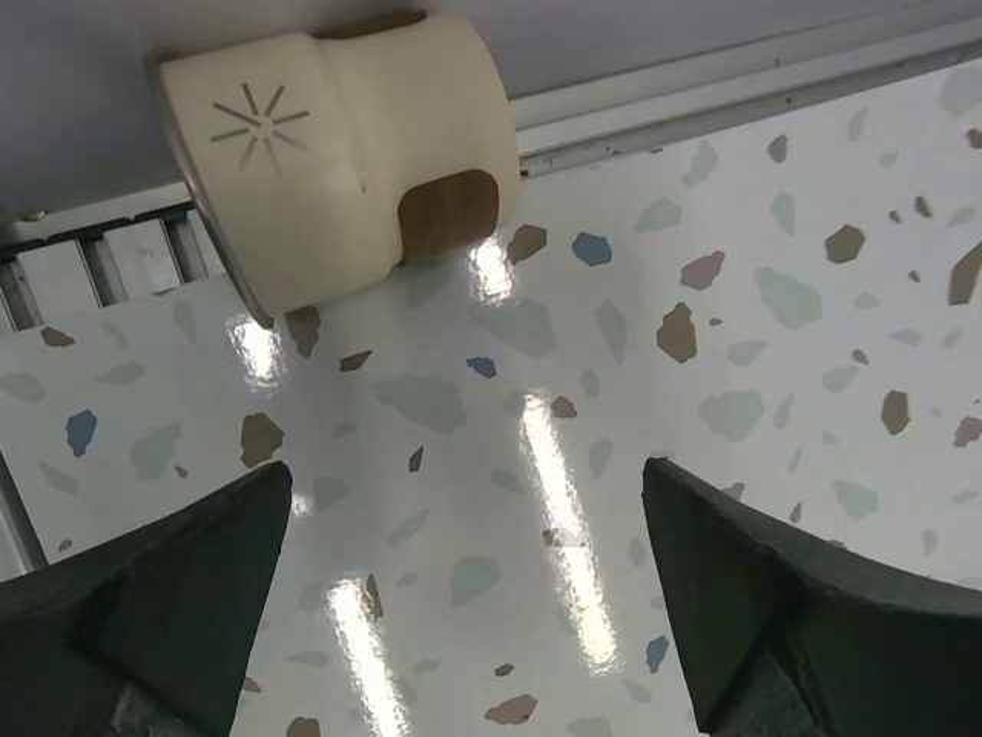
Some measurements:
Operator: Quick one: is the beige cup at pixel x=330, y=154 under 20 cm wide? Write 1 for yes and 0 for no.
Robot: 1
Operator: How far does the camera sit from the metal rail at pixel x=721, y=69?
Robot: 24.3 cm
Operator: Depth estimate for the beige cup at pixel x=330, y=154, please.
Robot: 14.6 cm
